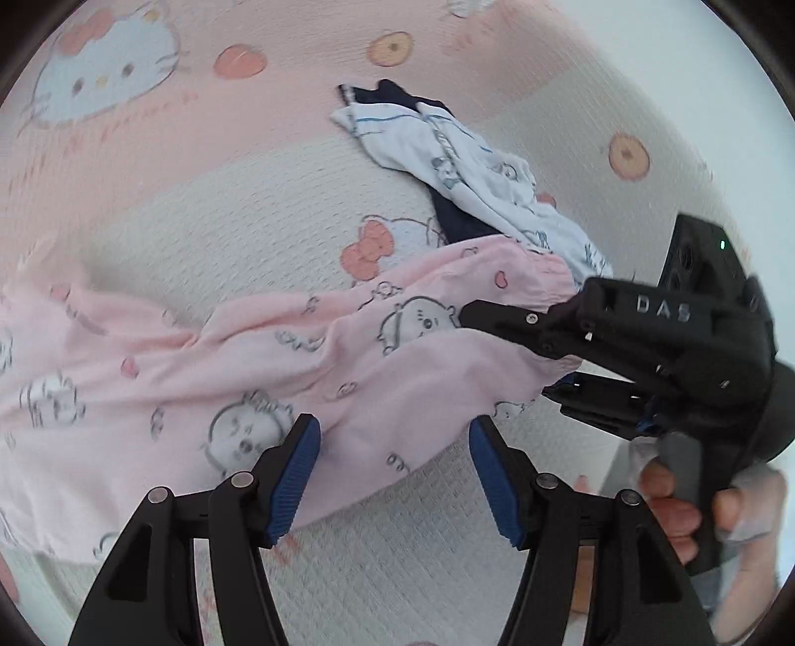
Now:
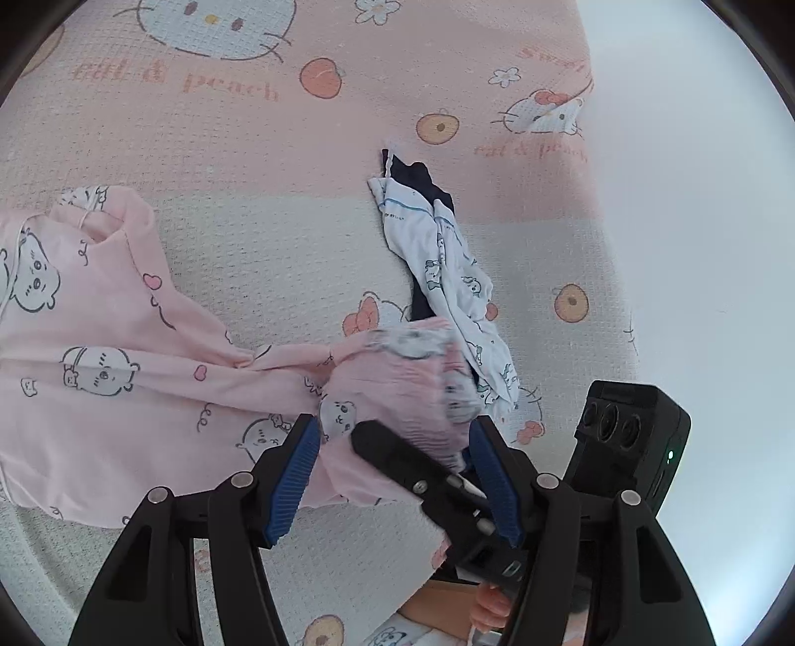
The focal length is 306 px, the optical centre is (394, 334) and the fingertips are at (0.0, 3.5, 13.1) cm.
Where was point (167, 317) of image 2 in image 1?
[94, 322]
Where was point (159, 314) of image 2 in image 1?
[80, 323]
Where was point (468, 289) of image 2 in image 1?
[500, 177]
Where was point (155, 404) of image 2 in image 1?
[108, 419]
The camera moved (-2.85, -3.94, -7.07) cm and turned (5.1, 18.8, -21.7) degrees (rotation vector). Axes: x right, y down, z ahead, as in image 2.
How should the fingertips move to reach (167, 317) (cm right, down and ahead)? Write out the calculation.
In image 1: (94, 322)
Lens distortion: too large to triangulate
Depth by eye ≈ 12.4 cm
Right of the camera ≈ -11.6 cm
Down from the camera ≈ -0.9 cm
Offset = (right, down, depth) − fingertips = (-11.6, -0.9, 12.4) − (0.0, 3.5, 13.1) = (-11.6, -4.4, -0.7) cm
Would the fingertips close on that exact spot? no
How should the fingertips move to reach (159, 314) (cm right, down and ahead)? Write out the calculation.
In image 1: (80, 323)
Lens distortion: too large to triangulate
Depth by eye ≈ 12.0 cm
Right of the camera ≈ -11.9 cm
Down from the camera ≈ -1.0 cm
Offset = (right, down, depth) − fingertips = (-11.9, -1.0, 12.0) − (0.0, 3.5, 13.1) = (-11.9, -4.5, -1.1) cm
Would the fingertips close on that exact spot? no
